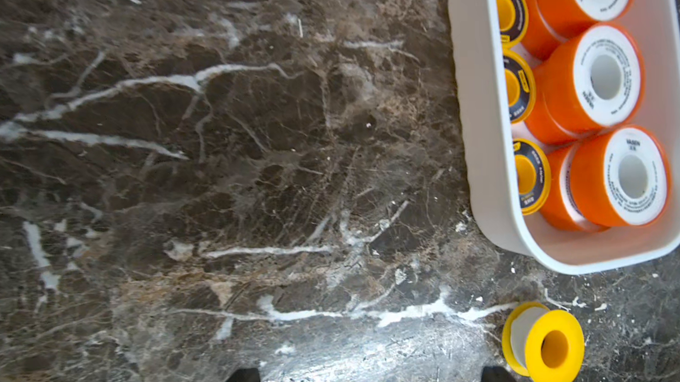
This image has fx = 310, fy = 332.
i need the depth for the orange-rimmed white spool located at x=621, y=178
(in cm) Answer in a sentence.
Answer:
The range from the camera to the orange-rimmed white spool located at x=621, y=178 is 24.2cm.
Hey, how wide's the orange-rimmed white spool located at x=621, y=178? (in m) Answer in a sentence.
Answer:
A gripper closing on the orange-rimmed white spool located at x=621, y=178 needs an opening of about 0.077m.
